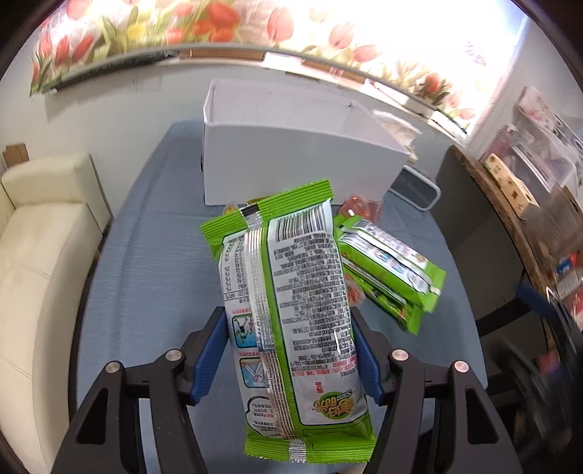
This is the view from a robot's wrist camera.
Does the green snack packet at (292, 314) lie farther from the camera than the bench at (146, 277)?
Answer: No.
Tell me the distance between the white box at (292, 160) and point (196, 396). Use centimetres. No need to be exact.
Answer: ~25 centimetres.
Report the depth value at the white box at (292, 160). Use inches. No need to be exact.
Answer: ~10 inches.
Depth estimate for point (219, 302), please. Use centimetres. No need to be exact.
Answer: ~21 centimetres.
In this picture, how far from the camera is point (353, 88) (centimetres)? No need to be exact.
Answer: ~46 centimetres.
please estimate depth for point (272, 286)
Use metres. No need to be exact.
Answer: ~0.10 metres.
